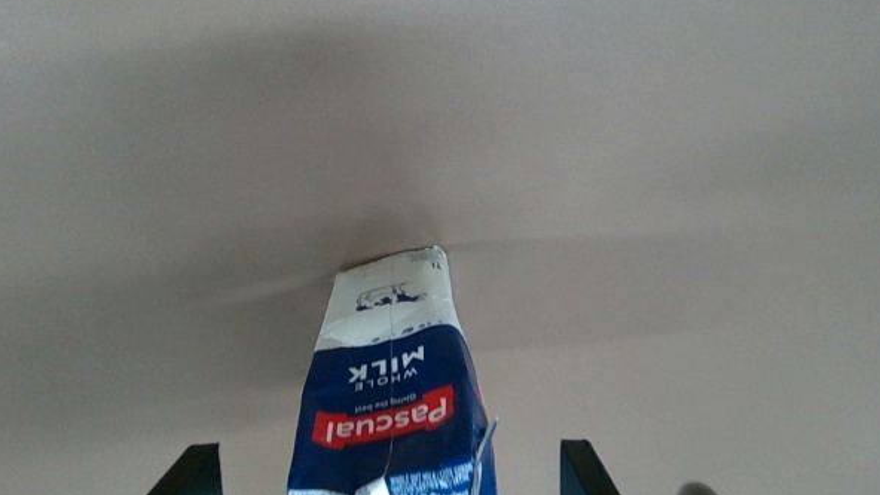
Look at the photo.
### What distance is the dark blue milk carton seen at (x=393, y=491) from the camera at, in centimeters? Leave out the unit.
19.3

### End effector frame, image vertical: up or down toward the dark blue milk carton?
down

